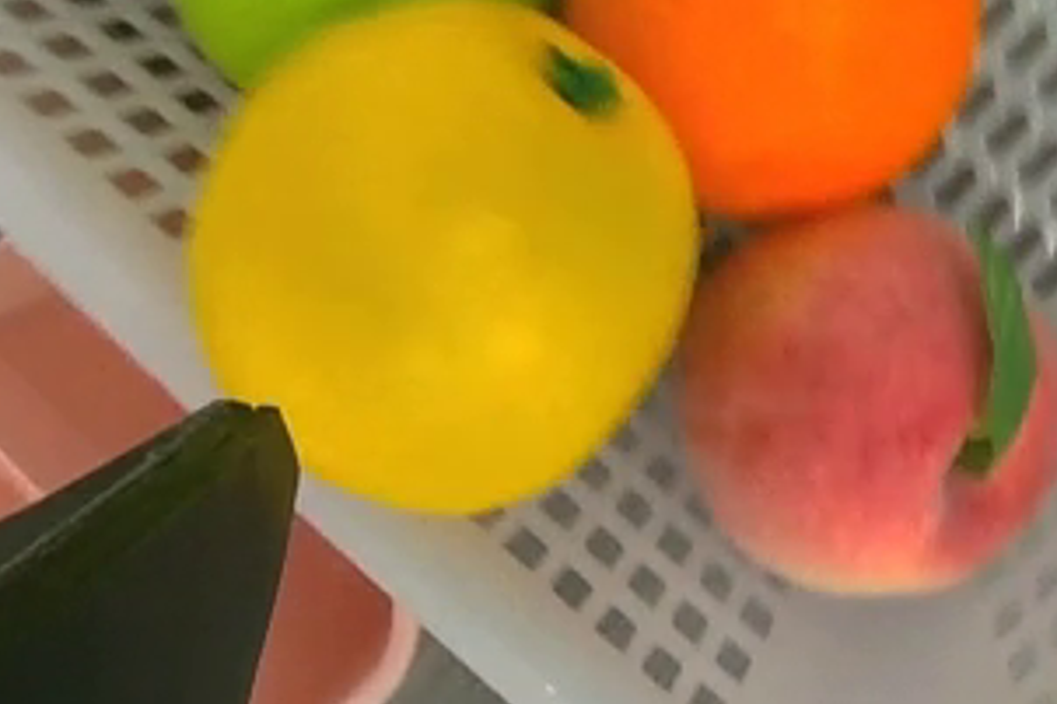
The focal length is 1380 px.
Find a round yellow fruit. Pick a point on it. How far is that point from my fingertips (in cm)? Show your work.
Where the fingertips would meet: at (686, 432), depth ≈ 14.9 cm
Round yellow fruit: at (446, 222), depth ≈ 18.9 cm
Forward = object depth - fingertip depth = 18.9 - 14.9 = 4.0 cm
Right of the fingertips ≈ -3.4 cm
Down from the fingertips ≈ -2.4 cm
Total distance = √(forward² + right² + down²) = √(4.0² + (-3.4)² + (-2.4)²) = 5.8 cm
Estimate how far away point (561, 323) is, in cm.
19.6
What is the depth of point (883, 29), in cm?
23.0
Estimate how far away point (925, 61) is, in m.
0.24
